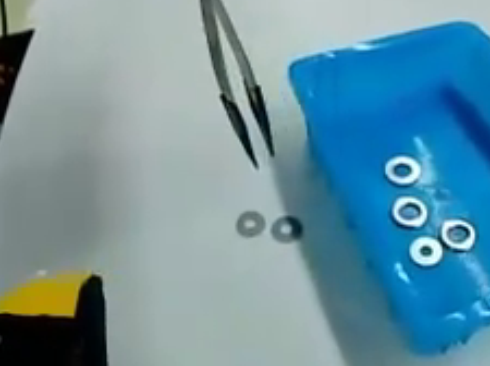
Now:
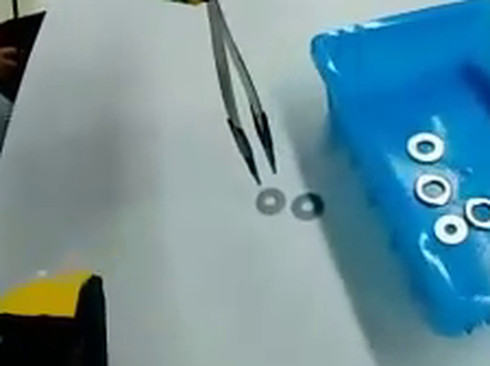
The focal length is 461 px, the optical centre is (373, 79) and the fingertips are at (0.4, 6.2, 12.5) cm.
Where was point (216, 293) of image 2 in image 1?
[199, 314]
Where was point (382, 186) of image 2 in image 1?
[358, 210]
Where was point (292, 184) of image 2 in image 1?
[272, 208]
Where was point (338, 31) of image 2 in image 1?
[317, 56]
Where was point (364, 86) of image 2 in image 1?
[342, 111]
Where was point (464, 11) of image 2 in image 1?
[441, 35]
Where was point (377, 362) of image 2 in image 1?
out of view
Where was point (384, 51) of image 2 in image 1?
[362, 76]
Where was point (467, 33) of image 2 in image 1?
[443, 57]
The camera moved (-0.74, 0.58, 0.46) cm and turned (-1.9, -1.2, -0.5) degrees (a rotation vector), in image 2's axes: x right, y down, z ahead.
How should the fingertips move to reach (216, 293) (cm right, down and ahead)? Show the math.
Match in image 1: (199, 314)
Lens distortion: too large to triangulate
Estimated depth ≈ 19.0 cm
Right of the camera ≈ -7.3 cm
Down from the camera ≈ 10.0 cm
From the fingertips = (right, down, depth) - fingertips = (-7.3, 10.0, 19.0) - (0.4, 6.2, 12.5) = (-7.7, 3.8, 6.5) cm
Would closing now pinch that exact spot? no
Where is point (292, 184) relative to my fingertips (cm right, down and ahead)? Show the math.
Match in image 1: (272, 208)
Lens distortion: too large to triangulate
Estimated depth ≈ 24.0 cm
Right of the camera ≈ -4.3 cm
Down from the camera ≈ 5.6 cm
From the fingertips = (right, down, depth) - fingertips = (-4.3, 5.6, 24.0) - (0.4, 6.2, 12.5) = (-4.7, -0.6, 11.5) cm
Would closing now pinch that exact spot? no
